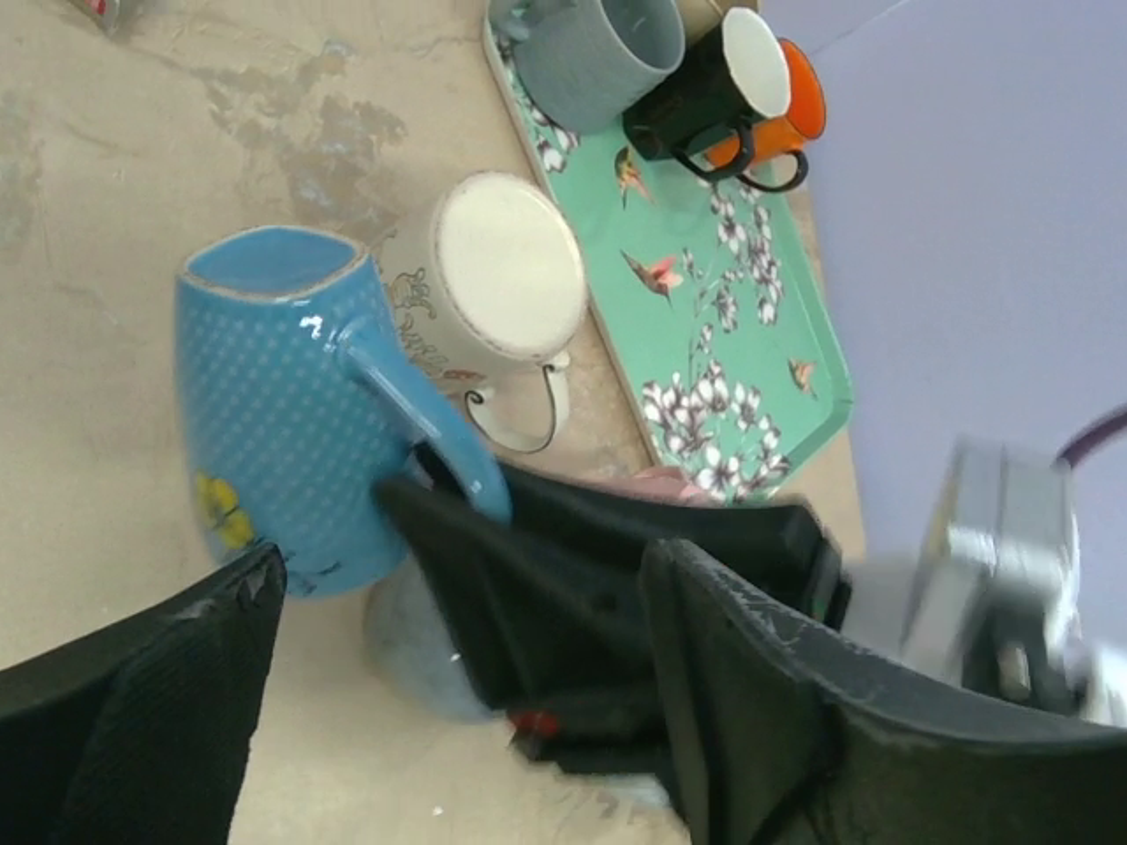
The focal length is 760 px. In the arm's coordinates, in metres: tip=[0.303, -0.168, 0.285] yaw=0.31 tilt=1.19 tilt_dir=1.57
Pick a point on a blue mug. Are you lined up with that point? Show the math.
Blue mug: pixel (312, 405)
Spot straight below the gripper: (153, 596)
Gap right in the picture ~ -0.007 m (measured parallel to the ground, though from here the point appears right of the landing spot)
Gap up in the picture ~ 0.046 m
Picture right, in the arm's axes = (cos(yaw), sin(yaw)) = (cos(0.31), sin(0.31)) = (0.952, 0.305)
Picture up, in the arm's axes = (-sin(yaw), cos(yaw)) = (-0.305, 0.952)
Move = gap right * picture right + gap up * picture up = -0.007 * (0.952, 0.305) + 0.046 * (-0.305, 0.952) = (-0.021, 0.042) m
New position = tip + move = (0.303, -0.168) + (-0.021, 0.042) = (0.282, -0.126) m
Distance to move = sqrt((-0.021)**2 + 0.042**2) = 0.047 m
Lined up (within 0.02 m)? 0.047 >= 0.02, so no
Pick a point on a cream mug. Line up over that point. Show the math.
Cream mug: pixel (478, 256)
Spot straight below the gripper: (153, 596)
Gap right in the picture ~ 0.105 m
Gap up in the picture ~ 0.163 m
Picture right, in the arm's axes = (cos(yaw), sin(yaw)) = (cos(0.31), sin(0.31)) = (0.952, 0.305)
Picture up, in the arm's axes = (-sin(yaw), cos(yaw)) = (-0.305, 0.952)
Move = gap right * picture right + gap up * picture up = 0.105 * (0.952, 0.305) + 0.163 * (-0.305, 0.952) = (0.050, 0.187) m
New position = tip + move = (0.303, -0.168) + (0.050, 0.187) = (0.353, 0.019) m
Distance to move = sqrt(0.050**2 + 0.187**2) = 0.194 m
Lined up already (within 0.02 m)? 0.194 >= 0.02, so no
